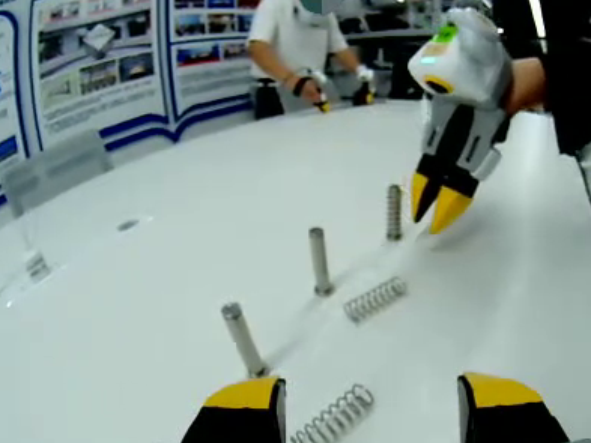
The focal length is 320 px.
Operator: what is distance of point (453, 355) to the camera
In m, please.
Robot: approx. 0.179m
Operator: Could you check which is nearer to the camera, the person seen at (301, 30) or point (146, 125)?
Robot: the person seen at (301, 30)
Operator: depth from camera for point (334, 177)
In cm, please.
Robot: approx. 51.6cm
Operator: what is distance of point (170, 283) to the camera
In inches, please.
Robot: approx. 12.0in
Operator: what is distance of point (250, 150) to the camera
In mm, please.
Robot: approx. 785mm
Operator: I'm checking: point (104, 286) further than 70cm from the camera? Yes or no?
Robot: no
